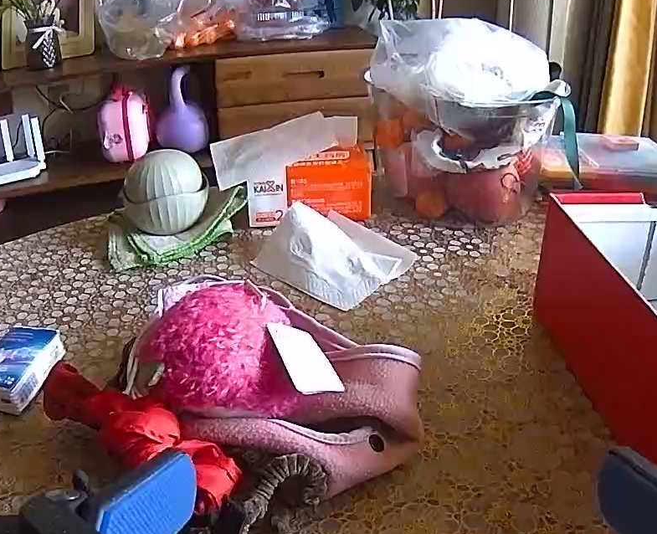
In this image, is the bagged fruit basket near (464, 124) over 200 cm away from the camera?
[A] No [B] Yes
[A]
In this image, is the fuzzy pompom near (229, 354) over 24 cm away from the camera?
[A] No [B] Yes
[B]
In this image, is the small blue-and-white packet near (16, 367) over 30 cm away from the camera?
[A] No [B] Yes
[B]
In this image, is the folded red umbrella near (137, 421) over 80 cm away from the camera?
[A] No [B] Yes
[A]
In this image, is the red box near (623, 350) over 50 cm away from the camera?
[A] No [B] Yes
[A]
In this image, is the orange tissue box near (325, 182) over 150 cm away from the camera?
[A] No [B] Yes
[A]
